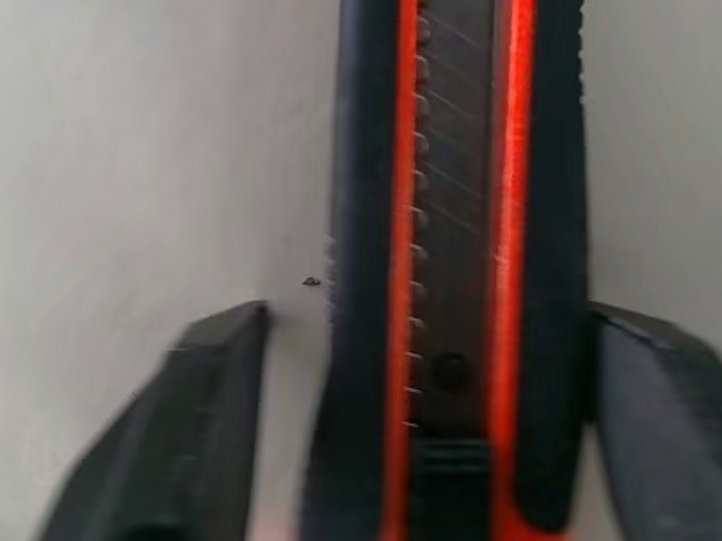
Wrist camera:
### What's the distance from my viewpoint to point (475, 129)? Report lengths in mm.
89 millimetres

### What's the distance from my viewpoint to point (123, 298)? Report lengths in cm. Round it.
10 centimetres

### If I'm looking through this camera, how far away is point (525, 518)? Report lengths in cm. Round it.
9 centimetres

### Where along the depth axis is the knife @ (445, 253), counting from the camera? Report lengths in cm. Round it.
9 centimetres

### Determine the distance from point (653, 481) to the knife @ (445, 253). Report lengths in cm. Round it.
4 centimetres

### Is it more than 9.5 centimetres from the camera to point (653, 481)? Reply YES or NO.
NO

